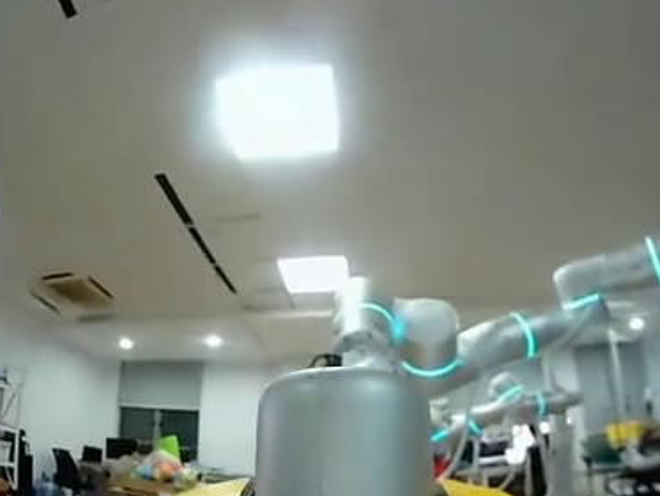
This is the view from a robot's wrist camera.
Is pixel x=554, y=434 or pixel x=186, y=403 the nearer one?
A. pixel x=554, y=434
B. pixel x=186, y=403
A.
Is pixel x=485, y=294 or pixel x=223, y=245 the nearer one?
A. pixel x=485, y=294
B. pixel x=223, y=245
B.
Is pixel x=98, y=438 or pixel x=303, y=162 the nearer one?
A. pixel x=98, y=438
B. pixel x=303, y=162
B.
